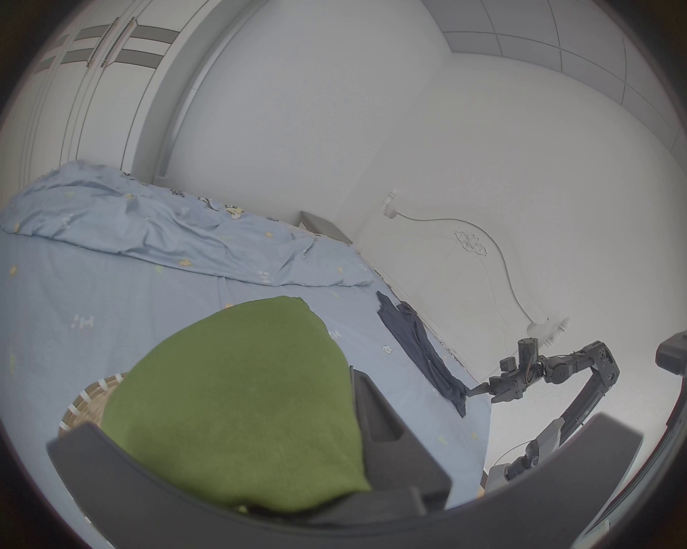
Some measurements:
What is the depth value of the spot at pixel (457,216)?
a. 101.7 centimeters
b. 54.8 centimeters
a

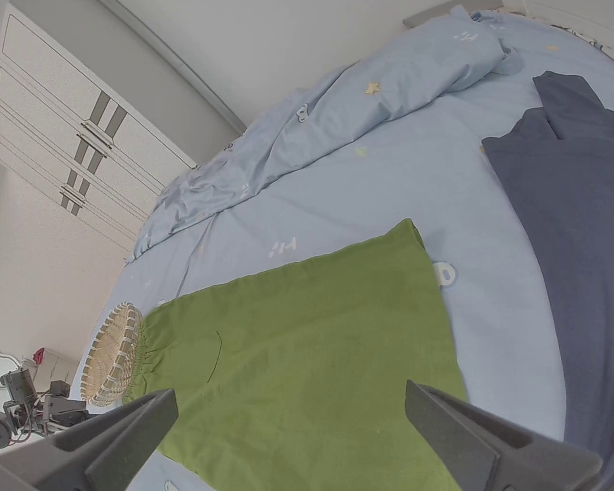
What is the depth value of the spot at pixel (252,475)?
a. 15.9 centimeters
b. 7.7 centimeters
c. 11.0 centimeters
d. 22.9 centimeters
a

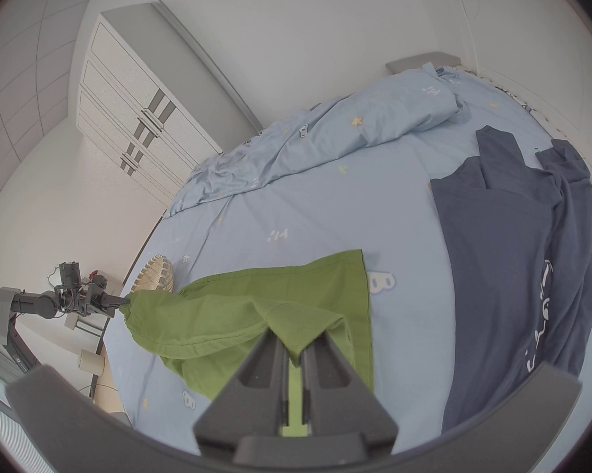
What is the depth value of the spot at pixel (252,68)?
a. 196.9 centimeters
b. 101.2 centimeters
b

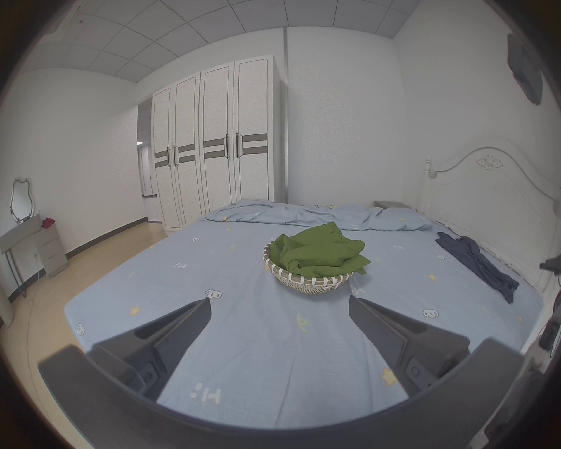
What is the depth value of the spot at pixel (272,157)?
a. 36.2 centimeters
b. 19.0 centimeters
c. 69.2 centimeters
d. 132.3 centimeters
d

